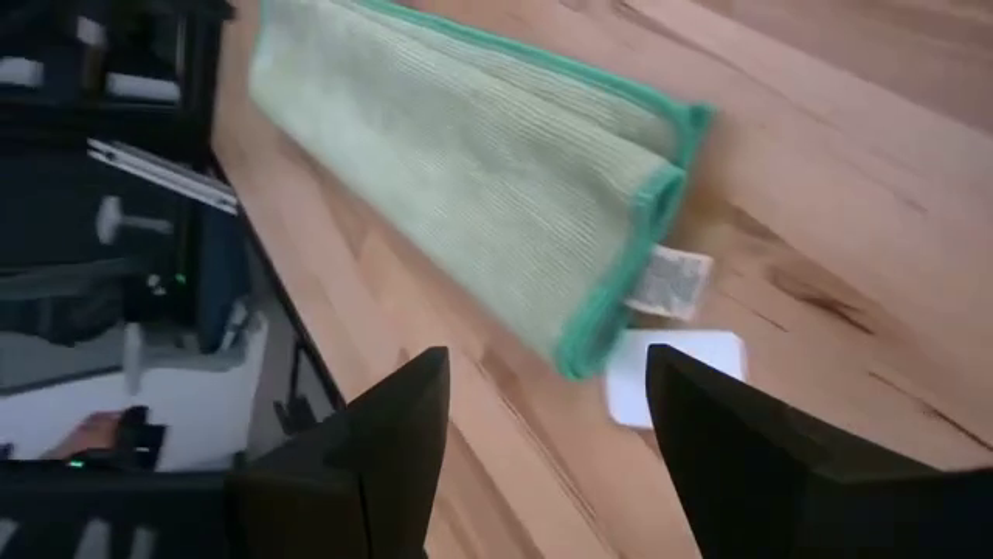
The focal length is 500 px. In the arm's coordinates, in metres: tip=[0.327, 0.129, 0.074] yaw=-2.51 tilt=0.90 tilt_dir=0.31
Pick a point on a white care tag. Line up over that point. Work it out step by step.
White care tag: at (669, 286)
Where the gripper would land: (732, 322)
Gap right in the image ≈ -0.022 m
Gap up in the image ≈ 0.010 m
Image right, in the arm's axes = (cos(yaw), sin(yaw)) = (cos(-2.51), sin(-2.51)) = (-0.807, -0.590)
Image up, in the arm's axes = (-sin(yaw), cos(yaw)) = (0.590, -0.807)
Move = gap right × image right + gap up × image up = -0.022 × (-0.807, -0.590) + 0.010 × (0.590, -0.807) = (0.024, 0.005) m
Target = tip + move = (0.327, 0.129) + (0.024, 0.005) = (0.351, 0.134) m
Distance to move = √(0.024² + 0.005²) = 0.025 m
Lined up already (within 0.02 m)? 0.025 ≥ 0.02, so no
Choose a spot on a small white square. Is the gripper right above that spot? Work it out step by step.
Small white square: at (629, 382)
Where the gripper would land: (732, 322)
Gap right in the image ≈ -0.036 m
Gap up in the image ≈ -0.029 m
Image right, in the arm's axes = (cos(yaw), sin(yaw)) = (cos(-2.51), sin(-2.51)) = (-0.807, -0.590)
Image up, in the arm's axes = (-sin(yaw), cos(yaw)) = (0.590, -0.807)
Move = gap right × image right + gap up × image up = -0.036 × (-0.807, -0.590) + (-0.029) × (0.590, -0.807) = (0.012, 0.045) m
Target = tip + move = (0.327, 0.129) + (0.012, 0.045) = (0.339, 0.174) m
Distance to move = √(0.012² + 0.045²) = 0.047 m
Lined up (within 0.02 m)? 0.047 ≥ 0.02, so no
